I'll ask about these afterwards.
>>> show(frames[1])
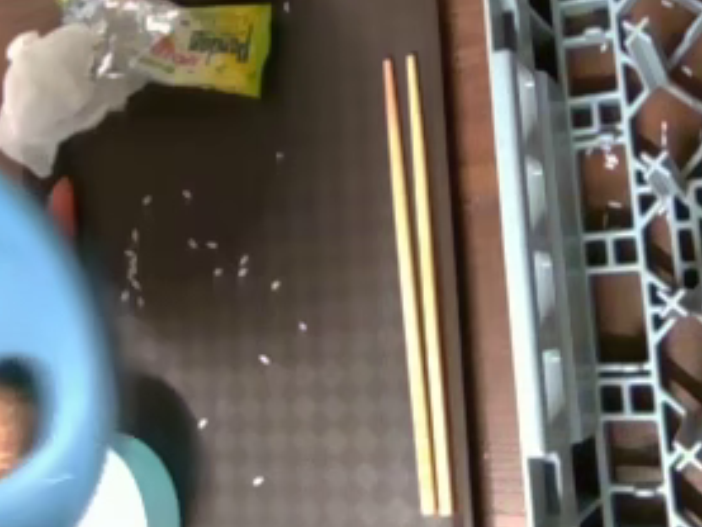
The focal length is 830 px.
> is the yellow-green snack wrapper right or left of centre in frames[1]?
Left
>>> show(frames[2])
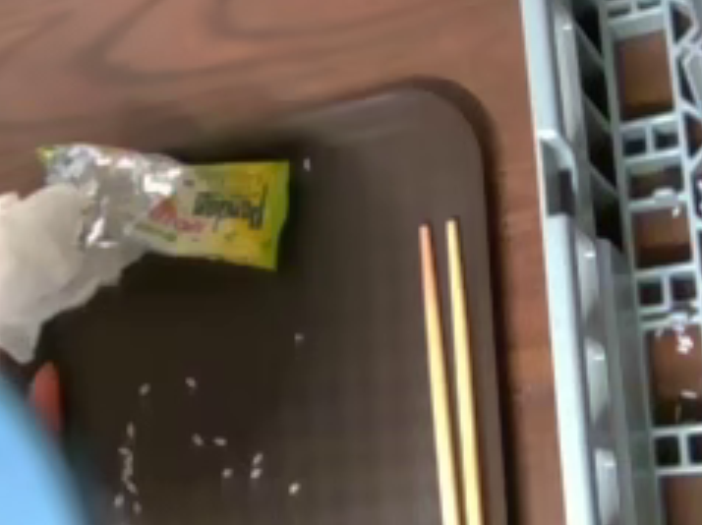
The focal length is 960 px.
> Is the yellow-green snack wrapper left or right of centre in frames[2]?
Left
